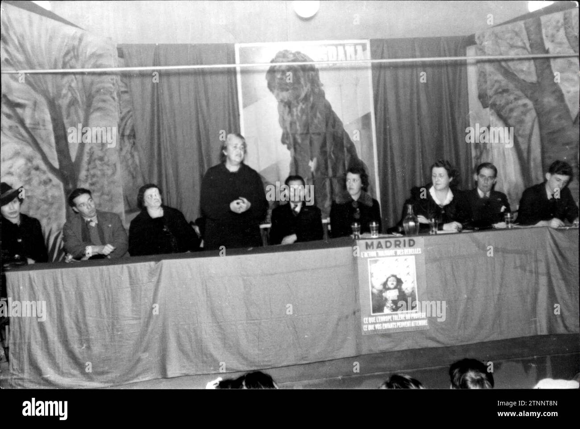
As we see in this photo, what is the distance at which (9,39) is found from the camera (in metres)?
3.90

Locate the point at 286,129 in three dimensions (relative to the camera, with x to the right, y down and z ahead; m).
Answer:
(-0.03, -0.70, 4.61)

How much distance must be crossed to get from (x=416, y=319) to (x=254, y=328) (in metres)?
0.87

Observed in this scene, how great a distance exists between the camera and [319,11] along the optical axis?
4.58 meters

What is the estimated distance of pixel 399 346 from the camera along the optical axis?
3.03 m

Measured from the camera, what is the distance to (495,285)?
311 cm

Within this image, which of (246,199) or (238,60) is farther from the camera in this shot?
(238,60)

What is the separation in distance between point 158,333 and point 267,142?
218 centimetres

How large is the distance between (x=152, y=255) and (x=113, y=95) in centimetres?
166

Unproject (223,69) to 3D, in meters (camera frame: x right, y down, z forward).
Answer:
(-0.53, -1.16, 4.48)

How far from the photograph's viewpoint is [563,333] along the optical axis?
3189 mm

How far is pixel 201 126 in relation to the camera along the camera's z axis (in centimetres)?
443

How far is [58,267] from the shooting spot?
2840 millimetres

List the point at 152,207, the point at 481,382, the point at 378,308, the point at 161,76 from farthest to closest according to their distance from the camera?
the point at 161,76 > the point at 152,207 > the point at 378,308 > the point at 481,382

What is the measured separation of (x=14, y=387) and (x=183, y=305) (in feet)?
2.93

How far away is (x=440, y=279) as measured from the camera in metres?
3.05

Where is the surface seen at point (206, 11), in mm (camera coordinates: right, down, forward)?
(-650, -1584, 4375)

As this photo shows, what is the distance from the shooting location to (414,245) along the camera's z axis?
3049 millimetres

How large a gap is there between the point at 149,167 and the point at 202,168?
0.41 m

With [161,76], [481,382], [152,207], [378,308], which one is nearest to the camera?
[481,382]

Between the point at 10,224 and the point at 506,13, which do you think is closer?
the point at 10,224
